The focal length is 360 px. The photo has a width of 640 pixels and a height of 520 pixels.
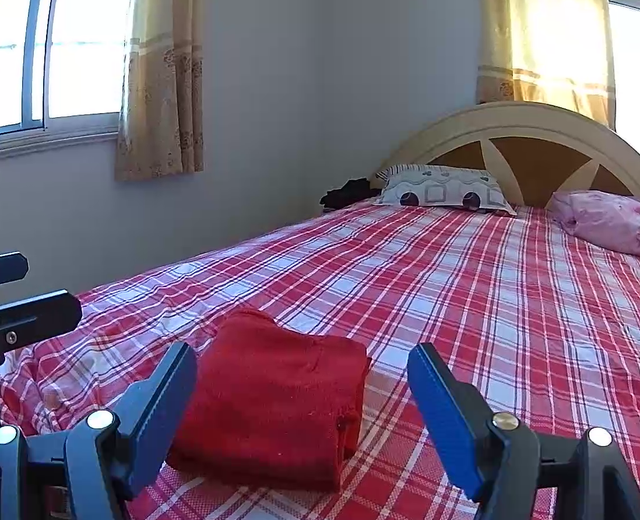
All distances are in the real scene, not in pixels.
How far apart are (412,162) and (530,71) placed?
87.1 centimetres

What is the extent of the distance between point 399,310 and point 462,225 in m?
0.740

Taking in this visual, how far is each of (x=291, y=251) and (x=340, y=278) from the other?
17.6 cm

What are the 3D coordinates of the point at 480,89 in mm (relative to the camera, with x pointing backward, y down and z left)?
(-1629, -903, -870)

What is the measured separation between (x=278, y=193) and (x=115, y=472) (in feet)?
7.012

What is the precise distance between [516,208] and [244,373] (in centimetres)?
160.5

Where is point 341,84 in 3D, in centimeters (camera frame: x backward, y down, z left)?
(-207.9, -111.1, -14.6)

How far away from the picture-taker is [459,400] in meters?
0.092

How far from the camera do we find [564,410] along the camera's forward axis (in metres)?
0.368

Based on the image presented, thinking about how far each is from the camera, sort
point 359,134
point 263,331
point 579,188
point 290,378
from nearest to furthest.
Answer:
point 290,378 → point 263,331 → point 579,188 → point 359,134

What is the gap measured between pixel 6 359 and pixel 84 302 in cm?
21.6

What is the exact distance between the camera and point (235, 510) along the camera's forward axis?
25.8cm

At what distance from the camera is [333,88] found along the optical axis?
2.113 metres

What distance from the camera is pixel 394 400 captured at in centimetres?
41.6

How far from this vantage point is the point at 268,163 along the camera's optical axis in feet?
6.598

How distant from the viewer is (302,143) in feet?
7.328

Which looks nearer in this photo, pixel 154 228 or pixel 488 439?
pixel 488 439

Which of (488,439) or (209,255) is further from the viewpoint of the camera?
(209,255)

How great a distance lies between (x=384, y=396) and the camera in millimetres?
425

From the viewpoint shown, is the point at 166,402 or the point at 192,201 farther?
the point at 192,201

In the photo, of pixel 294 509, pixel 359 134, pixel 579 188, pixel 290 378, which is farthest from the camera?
pixel 359 134

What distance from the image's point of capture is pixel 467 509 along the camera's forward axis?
0.837ft

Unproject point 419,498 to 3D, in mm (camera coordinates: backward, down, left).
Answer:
(-274, 224, -97)
